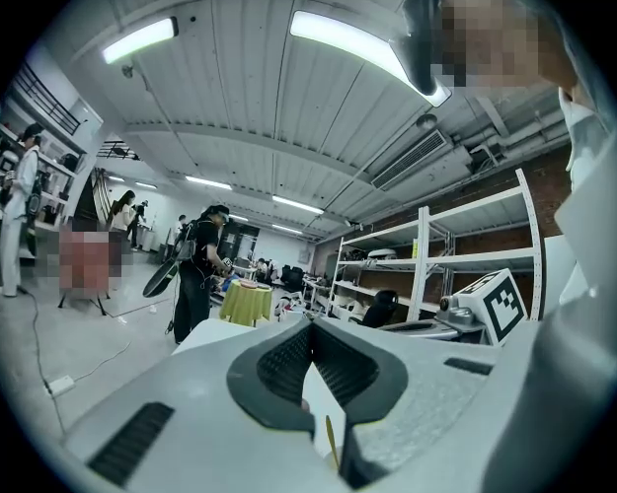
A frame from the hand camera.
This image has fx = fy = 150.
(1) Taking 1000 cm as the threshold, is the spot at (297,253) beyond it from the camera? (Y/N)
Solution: N
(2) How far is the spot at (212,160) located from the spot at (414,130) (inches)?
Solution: 149.7 in
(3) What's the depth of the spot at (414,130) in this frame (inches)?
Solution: 52.1 in
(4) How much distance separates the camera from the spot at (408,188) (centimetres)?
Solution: 201.2 cm
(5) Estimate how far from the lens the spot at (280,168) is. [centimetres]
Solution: 284.8 cm
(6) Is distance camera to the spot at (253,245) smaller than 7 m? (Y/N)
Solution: Y
